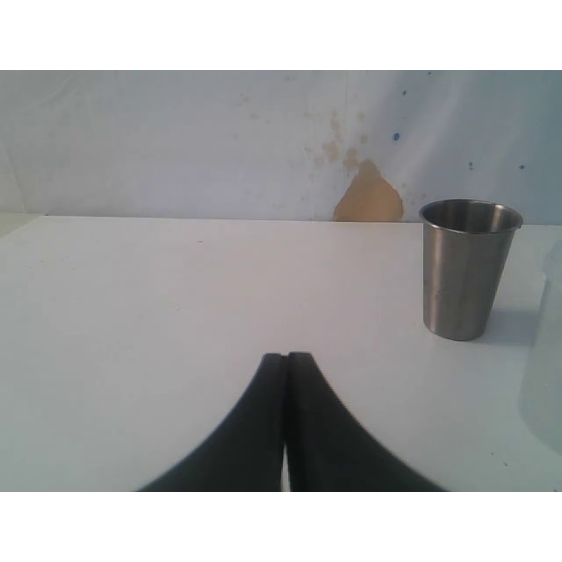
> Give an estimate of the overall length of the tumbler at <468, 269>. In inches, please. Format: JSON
{"answer_in": 5.4}
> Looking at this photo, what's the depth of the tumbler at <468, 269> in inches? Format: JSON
{"answer_in": 15.0}
